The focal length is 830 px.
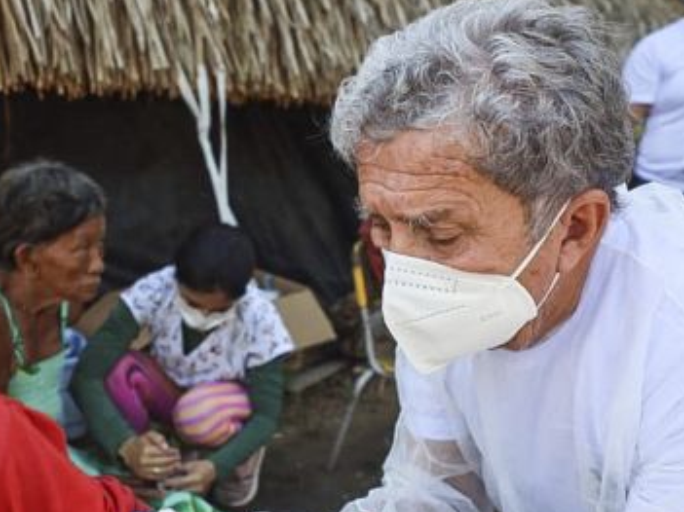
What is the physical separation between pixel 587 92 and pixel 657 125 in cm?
318

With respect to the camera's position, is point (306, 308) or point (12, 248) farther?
point (306, 308)

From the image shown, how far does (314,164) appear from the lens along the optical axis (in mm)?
5274

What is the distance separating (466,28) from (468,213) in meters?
0.26

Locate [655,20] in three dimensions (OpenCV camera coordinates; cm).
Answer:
(245, -185, 703)

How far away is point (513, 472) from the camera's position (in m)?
1.49

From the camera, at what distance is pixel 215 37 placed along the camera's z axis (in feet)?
12.1

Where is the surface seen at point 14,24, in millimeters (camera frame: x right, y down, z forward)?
(-1236, -870, 3089)

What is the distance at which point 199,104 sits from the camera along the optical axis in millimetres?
3743

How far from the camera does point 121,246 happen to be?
13.8 ft

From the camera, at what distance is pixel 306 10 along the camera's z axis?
4150mm

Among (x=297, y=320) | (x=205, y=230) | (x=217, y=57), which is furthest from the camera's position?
(x=297, y=320)

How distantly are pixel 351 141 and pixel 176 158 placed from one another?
10.7ft

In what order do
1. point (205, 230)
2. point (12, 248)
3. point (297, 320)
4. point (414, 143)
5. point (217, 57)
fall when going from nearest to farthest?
point (414, 143) → point (12, 248) → point (205, 230) → point (217, 57) → point (297, 320)

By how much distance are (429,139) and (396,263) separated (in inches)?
9.0

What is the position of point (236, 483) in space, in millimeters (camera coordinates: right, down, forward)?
(-406, 872, 3113)

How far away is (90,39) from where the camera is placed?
3328 mm

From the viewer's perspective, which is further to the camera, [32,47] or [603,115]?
[32,47]

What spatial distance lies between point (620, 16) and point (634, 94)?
2570 millimetres

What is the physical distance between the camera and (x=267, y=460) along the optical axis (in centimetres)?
386

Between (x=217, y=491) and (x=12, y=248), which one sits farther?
(x=217, y=491)

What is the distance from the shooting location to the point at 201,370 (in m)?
3.11

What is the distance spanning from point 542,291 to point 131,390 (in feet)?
6.47
